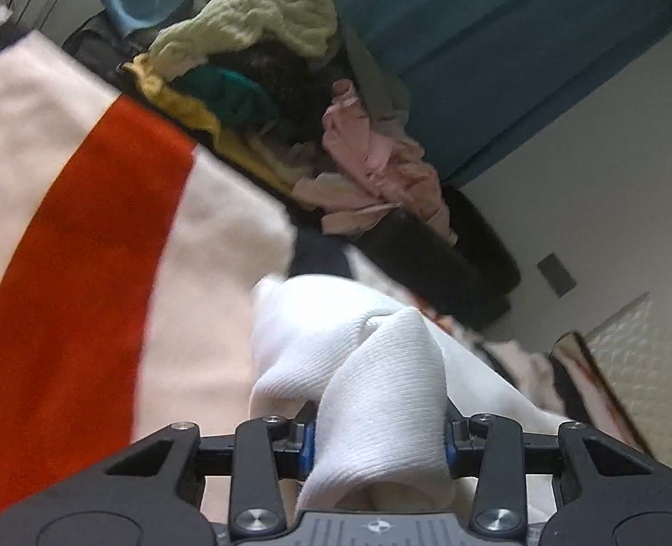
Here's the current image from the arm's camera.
### what's the real distance pixel (323, 43) to pixel (458, 445)
Tell me briefly.
Estimated: 115.3 centimetres.

### How far away from the viewer does pixel (635, 279) sit? Tell me briefly.
Estimated at 117.4 centimetres.

### What is the depth value of pixel (521, 267)? Answer in a sentence.
I'd estimate 152.7 centimetres.

### pixel (323, 43) further than 220 centimetres from cam
Return a boolean.
false

### Does pixel (517, 374) lie farther from the camera than pixel (482, 180)? Return a boolean.
false

### Distance from pixel (418, 86) to pixel (521, 267)? Tell me briefly.
Approximately 81.8 centimetres.

